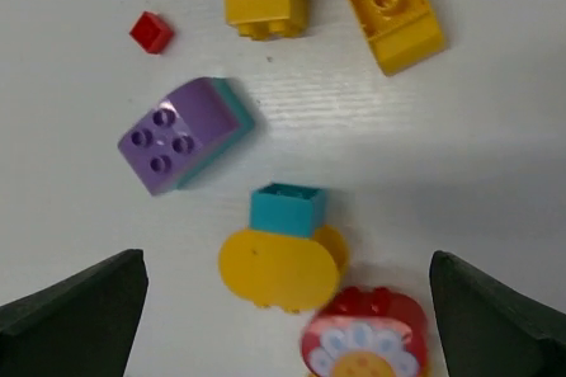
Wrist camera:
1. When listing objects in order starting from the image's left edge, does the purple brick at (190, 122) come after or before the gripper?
before
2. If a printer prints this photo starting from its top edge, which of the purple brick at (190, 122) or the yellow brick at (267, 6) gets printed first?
the yellow brick
